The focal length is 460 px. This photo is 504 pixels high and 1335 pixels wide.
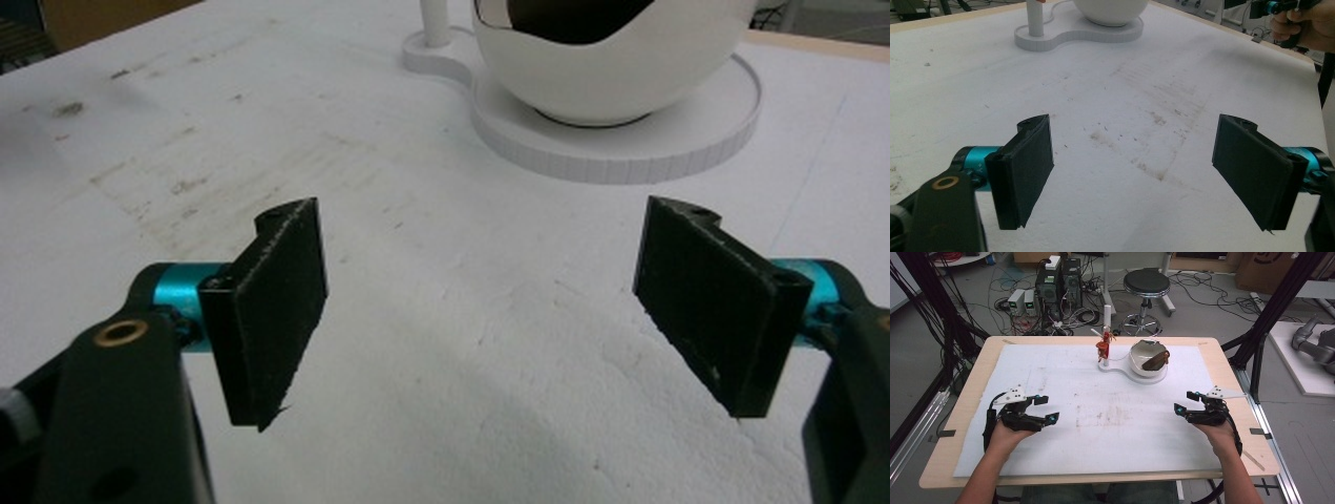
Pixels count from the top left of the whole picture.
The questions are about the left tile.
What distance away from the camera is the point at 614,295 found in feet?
0.604

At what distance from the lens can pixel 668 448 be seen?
0.463 feet

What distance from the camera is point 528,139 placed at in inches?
9.67

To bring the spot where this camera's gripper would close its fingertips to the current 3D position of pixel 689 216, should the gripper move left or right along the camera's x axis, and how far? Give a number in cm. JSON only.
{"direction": "right", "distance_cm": 4.3}

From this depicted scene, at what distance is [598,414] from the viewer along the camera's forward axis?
151 millimetres

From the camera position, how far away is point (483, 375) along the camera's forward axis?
166 mm

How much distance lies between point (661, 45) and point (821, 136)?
0.404 ft

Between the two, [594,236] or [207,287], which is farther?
[594,236]

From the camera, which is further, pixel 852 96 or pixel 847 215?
pixel 852 96

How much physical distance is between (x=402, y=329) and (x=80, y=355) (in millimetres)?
129

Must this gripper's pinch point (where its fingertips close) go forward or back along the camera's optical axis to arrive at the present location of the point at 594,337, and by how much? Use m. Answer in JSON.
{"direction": "forward", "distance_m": 0.060}

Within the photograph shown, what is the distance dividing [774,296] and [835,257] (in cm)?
15.5

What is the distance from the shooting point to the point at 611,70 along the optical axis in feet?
0.643

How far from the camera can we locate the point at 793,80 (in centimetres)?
28.1

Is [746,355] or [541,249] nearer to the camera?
[746,355]

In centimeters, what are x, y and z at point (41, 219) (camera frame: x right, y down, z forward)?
(-24.4, -1.9, 27.4)

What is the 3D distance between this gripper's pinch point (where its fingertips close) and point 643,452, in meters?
0.083

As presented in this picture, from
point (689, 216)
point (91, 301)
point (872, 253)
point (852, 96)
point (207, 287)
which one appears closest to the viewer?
point (207, 287)

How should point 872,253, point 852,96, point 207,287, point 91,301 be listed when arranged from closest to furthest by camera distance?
point 207,287 → point 872,253 → point 91,301 → point 852,96

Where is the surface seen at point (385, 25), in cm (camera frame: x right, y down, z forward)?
(-5.7, -21.6, 43.5)

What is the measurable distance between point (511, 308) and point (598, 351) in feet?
0.124

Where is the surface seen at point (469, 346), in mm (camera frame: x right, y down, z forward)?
(10, 36, 176)

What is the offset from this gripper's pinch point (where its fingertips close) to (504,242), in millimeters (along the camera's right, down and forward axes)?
(19, -11, 100)

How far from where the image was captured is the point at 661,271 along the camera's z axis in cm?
10.3

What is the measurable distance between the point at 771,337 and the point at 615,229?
13.9 centimetres

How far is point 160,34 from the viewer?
1.653 ft

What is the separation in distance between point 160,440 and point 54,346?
21.0 cm
